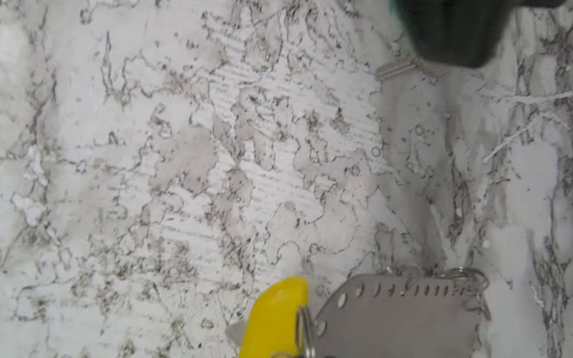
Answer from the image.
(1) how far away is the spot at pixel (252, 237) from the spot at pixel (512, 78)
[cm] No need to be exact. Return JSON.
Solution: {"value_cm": 19}
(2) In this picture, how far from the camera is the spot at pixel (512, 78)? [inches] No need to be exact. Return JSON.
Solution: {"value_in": 10}
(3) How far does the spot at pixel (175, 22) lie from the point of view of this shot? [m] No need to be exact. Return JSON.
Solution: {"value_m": 0.19}
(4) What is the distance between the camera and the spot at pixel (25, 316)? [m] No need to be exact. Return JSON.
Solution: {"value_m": 0.17}
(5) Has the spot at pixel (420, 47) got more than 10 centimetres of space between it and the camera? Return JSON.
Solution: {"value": false}
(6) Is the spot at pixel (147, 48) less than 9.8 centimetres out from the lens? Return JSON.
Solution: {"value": false}
